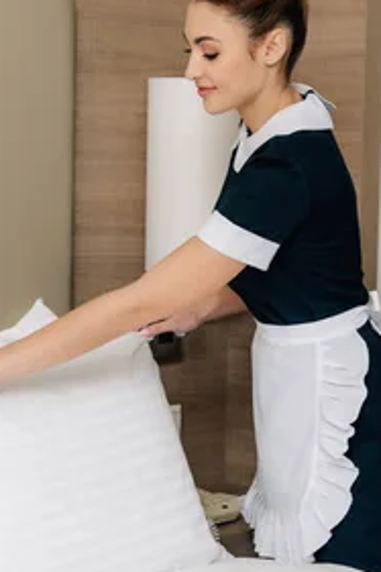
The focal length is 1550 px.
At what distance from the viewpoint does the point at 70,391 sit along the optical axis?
2568 mm

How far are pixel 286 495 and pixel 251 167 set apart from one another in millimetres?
577

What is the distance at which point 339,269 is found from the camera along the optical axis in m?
2.63

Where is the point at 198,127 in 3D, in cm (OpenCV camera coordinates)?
(2, -32, 310)

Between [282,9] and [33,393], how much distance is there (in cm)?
78

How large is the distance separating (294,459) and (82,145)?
909 millimetres

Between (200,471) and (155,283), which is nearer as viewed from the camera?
(155,283)

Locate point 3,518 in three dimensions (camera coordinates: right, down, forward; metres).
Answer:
(-0.28, 0.35, 2.33)

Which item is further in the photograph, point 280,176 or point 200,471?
point 200,471

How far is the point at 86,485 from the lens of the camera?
2448 millimetres

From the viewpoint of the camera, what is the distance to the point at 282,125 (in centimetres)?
261

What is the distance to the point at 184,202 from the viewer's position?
312cm

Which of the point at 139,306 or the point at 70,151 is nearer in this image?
the point at 139,306

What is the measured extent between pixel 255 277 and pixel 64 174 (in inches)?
22.9

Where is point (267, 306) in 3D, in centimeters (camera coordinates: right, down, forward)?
(13, 3, 267)

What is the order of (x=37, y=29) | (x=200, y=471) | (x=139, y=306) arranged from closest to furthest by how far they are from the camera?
1. (x=139, y=306)
2. (x=37, y=29)
3. (x=200, y=471)

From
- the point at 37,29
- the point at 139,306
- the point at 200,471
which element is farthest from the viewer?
the point at 200,471

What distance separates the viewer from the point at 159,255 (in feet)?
10.3

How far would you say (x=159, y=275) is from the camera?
2.46 metres

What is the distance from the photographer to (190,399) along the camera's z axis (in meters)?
3.54

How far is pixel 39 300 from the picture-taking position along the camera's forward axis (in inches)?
114

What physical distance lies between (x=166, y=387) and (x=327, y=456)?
0.86 m

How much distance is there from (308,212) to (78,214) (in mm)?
823
